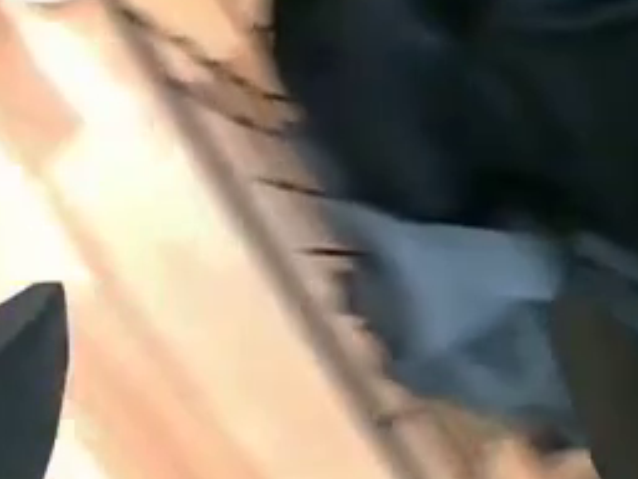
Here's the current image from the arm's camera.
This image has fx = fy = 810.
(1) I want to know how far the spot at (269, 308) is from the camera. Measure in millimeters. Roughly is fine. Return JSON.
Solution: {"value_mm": 326}
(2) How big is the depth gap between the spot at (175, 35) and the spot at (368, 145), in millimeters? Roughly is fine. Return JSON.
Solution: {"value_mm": 127}
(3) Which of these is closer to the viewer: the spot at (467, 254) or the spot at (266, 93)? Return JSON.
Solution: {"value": "spot at (467, 254)"}
